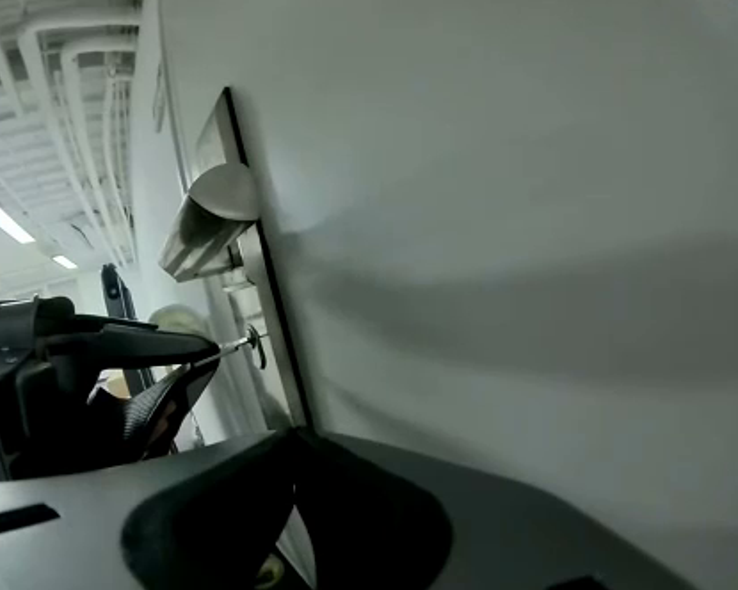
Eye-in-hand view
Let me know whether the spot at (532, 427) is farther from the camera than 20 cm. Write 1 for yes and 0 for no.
0

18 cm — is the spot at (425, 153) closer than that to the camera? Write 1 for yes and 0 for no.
1

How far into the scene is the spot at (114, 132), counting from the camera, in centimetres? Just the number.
106.2

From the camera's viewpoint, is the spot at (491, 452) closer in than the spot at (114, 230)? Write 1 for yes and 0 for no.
1

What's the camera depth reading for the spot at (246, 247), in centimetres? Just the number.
16.7

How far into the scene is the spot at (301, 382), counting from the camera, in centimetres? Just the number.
18.9

